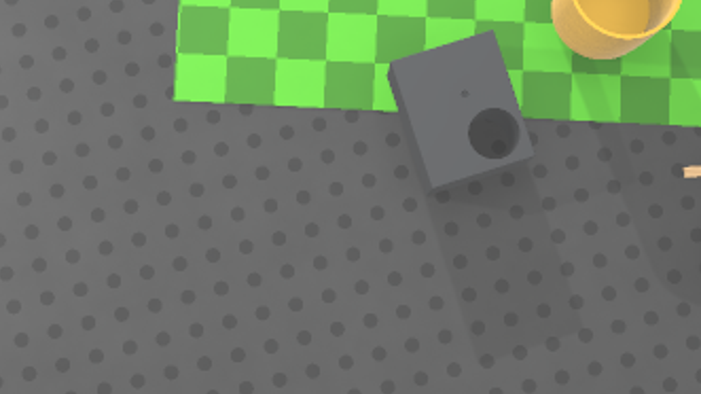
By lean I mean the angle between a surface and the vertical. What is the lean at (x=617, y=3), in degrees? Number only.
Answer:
90
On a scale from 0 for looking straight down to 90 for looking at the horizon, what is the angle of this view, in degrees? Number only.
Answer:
6
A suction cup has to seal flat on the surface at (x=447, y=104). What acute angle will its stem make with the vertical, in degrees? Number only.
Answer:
0
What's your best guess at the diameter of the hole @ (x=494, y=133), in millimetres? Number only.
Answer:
45
